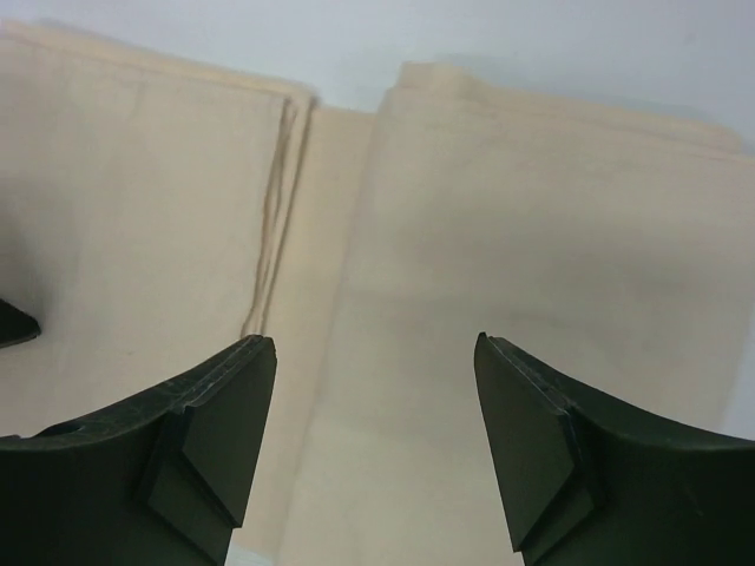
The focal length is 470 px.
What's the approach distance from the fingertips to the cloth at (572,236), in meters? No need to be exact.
0.12 meters
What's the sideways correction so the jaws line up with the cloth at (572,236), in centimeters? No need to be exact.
12 centimeters to the right
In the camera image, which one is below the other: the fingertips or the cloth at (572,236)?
the fingertips
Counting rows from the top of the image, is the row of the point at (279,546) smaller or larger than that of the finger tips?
larger
